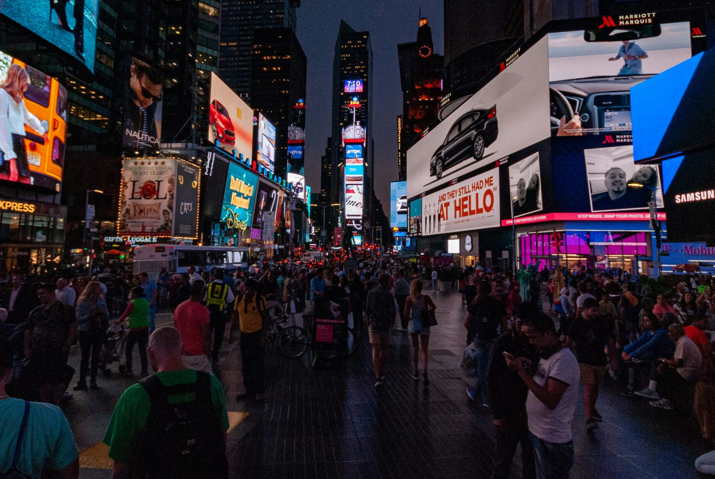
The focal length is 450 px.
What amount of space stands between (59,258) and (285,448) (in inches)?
1500

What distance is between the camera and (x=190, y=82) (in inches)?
2644

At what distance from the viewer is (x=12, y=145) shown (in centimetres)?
2735

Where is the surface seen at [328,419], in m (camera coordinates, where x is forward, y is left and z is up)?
(6.84, 0.45, -2.62)

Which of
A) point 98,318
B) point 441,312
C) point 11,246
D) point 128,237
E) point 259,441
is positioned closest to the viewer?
point 259,441

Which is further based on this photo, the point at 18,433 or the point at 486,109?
the point at 486,109

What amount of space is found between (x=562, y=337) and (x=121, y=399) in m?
9.05

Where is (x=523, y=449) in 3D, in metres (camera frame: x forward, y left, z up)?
(4.26, -1.48, -1.86)

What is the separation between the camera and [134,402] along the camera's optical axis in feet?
8.12

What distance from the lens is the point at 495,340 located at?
4.30 m

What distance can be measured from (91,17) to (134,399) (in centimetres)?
3735

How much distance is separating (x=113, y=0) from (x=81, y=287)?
61.3 m

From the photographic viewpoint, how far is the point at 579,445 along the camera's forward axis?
6084mm

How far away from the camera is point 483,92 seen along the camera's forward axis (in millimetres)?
42261

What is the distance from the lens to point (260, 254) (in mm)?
55009

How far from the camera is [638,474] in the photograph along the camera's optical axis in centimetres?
527

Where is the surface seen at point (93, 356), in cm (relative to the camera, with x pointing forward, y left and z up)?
(821, 482, -211)

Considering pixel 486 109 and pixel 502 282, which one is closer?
pixel 502 282

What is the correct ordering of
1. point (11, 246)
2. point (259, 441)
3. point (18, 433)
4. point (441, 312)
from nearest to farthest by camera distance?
point (18, 433) < point (259, 441) < point (441, 312) < point (11, 246)

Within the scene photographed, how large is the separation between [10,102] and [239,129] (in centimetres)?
2794

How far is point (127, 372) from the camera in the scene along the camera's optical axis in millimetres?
9086

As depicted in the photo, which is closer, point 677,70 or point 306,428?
point 306,428

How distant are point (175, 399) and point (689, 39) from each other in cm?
3995
